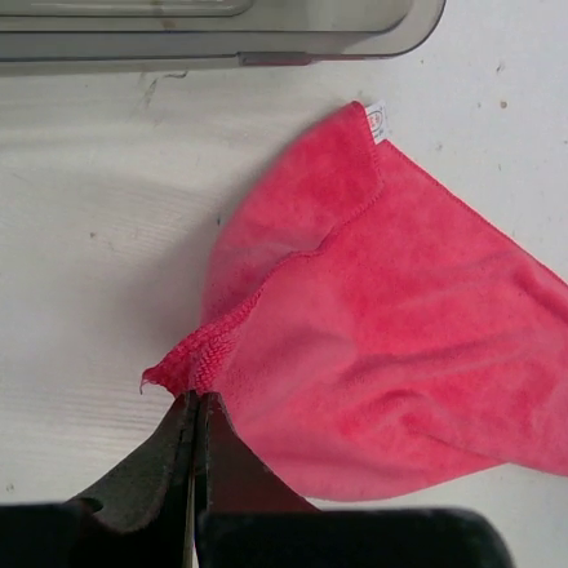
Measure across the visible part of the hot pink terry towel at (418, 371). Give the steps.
Physical span ≈ 23.9 cm
Edges: (332, 499), (508, 239)
Span in the image = √((508 - 332)² + (499 - 239)²) = 314 px
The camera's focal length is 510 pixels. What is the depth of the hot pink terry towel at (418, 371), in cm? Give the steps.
Distance from the camera = focal length × physical span / span in the image = 510 × 23.9 / 314 = 38.8 cm
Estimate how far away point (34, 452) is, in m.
0.291
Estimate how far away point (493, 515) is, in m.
0.413
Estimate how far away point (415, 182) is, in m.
0.355
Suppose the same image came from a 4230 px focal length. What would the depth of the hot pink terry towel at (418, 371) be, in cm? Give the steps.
Distance from the camera = focal length × physical span / span in the image = 4230 × 23.9 / 314 = 322.0 cm
